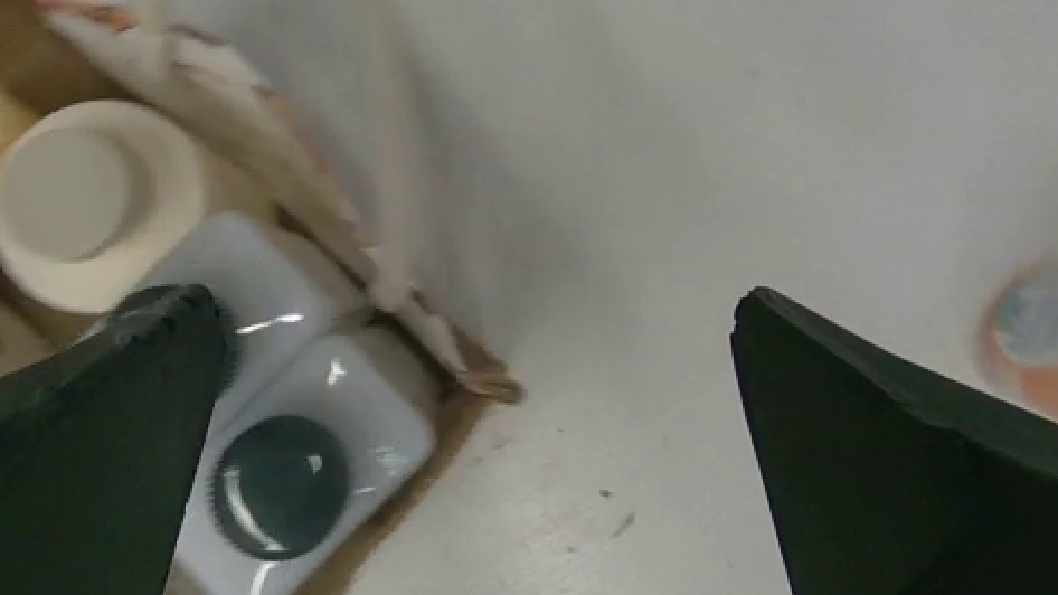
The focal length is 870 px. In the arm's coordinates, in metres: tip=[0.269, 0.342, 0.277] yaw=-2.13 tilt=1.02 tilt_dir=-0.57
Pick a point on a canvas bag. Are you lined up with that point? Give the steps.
Canvas bag: pixel (52, 48)
Where the gripper would land if it went straight down: (466, 314)
Offset right in the image ~ -0.147 m
Offset up in the image ~ 0.090 m
Image right, in the arm's axes = (cos(yaw), sin(yaw)) = (cos(-2.13), sin(-2.13)) = (-0.531, -0.848)
Image up, in the arm's axes = (-sin(yaw), cos(yaw)) = (0.848, -0.531)
Move = offset right * image right + offset up * image up = -0.147 * (-0.531, -0.848) + 0.090 * (0.848, -0.531) = (0.154, 0.077) m
New position = tip + move = (0.269, 0.342) + (0.154, 0.077) = (0.423, 0.419) m
Distance to move = sqrt(0.154**2 + 0.077**2) = 0.172 m
Lined up (within 0.02 m)? 0.172 >= 0.02, so no
